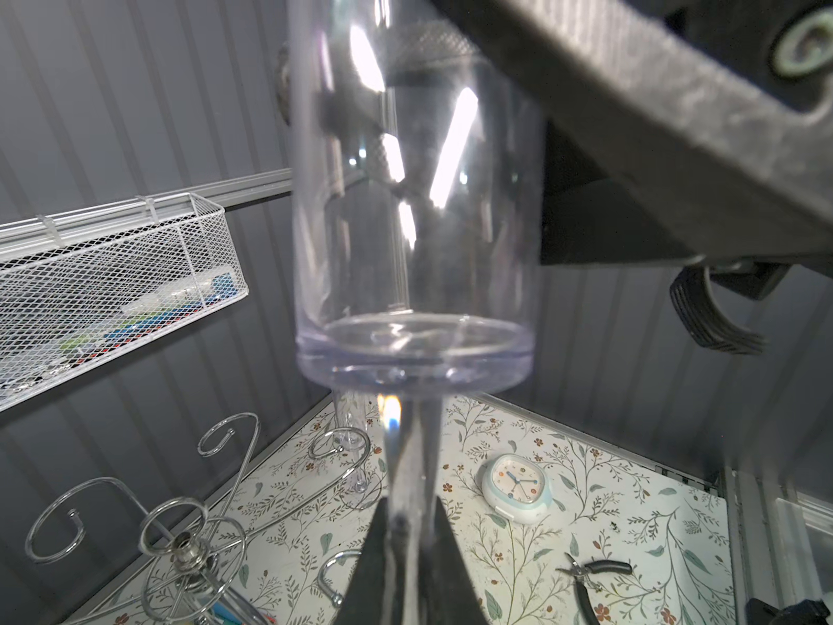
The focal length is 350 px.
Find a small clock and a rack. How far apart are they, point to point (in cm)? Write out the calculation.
Small clock: at (517, 483), depth ≈ 56.8 cm
Rack: at (31, 299), depth ≈ 33.1 cm
Difference across the image ≈ 59.4 cm
Depth difference = 56.8 − 33.1 = 23.7 cm
Distance = √(difference across the image² + depth difference²) = √(59.4² + 23.7²) = 64.0 cm
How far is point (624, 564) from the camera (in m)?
0.485
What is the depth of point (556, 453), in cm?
64.5
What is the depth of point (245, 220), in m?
0.578
